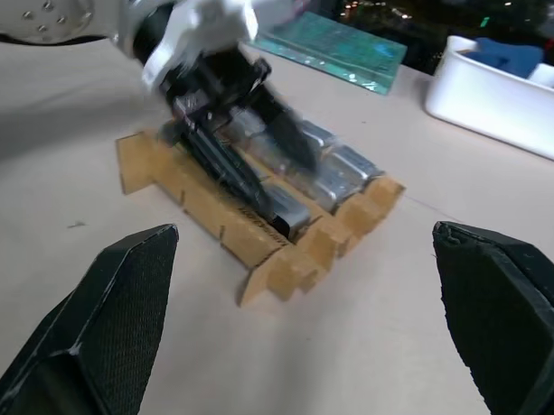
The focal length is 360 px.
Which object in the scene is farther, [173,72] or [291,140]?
[291,140]

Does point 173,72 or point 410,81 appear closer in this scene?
point 173,72

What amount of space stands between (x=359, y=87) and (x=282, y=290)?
0.41 meters

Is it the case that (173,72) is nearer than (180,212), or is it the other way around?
(173,72)

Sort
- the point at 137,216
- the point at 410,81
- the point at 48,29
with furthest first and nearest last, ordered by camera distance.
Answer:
the point at 410,81, the point at 137,216, the point at 48,29

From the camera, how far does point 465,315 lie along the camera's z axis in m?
0.08

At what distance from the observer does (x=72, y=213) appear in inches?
10.14

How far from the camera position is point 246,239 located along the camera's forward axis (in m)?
0.25

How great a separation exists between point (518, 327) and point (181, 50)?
193 millimetres

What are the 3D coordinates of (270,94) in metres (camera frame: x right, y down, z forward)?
(-0.005, -0.083, 0.262)

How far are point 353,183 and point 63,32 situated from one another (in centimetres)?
23.0

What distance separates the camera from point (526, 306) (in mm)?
62

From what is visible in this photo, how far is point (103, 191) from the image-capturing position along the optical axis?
0.28m

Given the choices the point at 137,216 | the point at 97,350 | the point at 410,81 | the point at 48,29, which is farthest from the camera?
the point at 410,81

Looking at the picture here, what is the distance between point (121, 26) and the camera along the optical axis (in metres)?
0.22

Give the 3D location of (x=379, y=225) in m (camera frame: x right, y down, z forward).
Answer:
(0.093, 0.016, 0.329)

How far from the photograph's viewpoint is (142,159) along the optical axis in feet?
0.90

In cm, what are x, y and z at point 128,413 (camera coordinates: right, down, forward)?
(-2.8, 3.9, 6.6)

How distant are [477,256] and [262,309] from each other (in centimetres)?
17.9

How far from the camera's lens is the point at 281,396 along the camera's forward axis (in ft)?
0.65

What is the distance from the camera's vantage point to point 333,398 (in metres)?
0.20

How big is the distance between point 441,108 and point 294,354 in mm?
432

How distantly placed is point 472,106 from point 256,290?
425 mm
